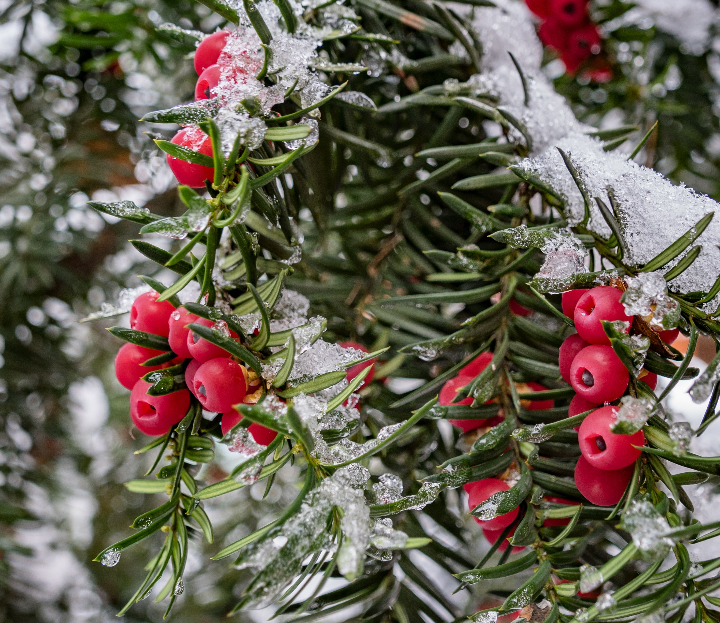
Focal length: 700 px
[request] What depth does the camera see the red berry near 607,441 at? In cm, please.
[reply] 11.3 centimetres
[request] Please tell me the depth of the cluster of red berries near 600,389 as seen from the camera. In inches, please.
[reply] 4.6 inches
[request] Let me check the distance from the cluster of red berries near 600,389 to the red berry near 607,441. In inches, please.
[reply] 0.3 inches
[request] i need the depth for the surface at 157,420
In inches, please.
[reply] 5.1 inches
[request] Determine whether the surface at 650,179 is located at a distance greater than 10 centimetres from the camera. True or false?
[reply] True
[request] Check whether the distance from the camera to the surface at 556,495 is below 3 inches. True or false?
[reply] False
